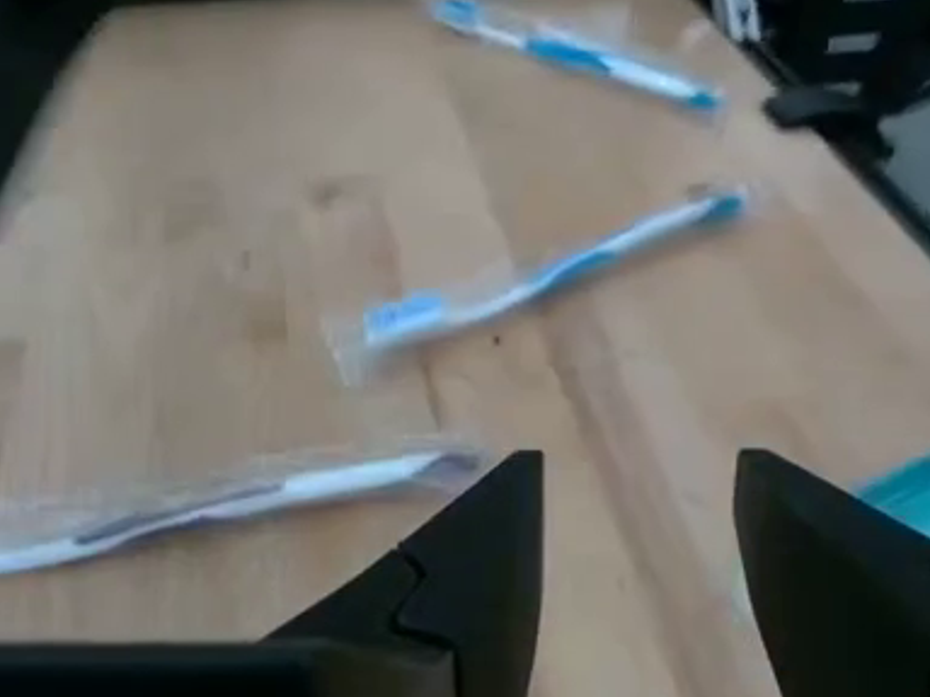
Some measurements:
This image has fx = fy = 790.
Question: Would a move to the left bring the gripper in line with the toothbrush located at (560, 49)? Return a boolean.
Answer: True

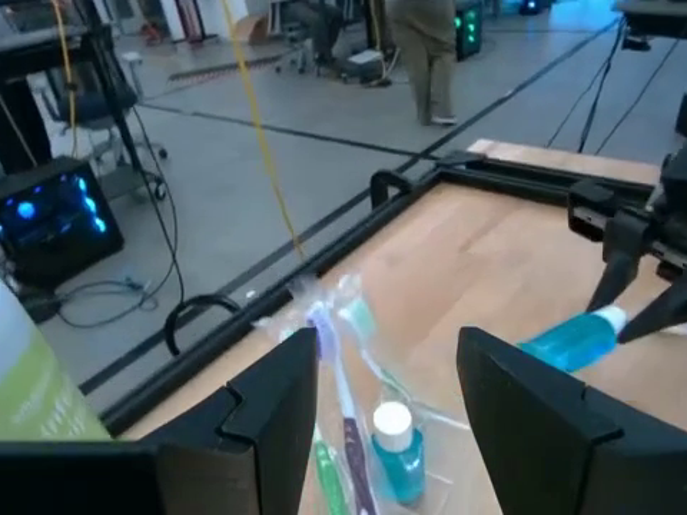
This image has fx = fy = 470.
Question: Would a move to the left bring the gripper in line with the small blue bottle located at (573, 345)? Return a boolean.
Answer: False

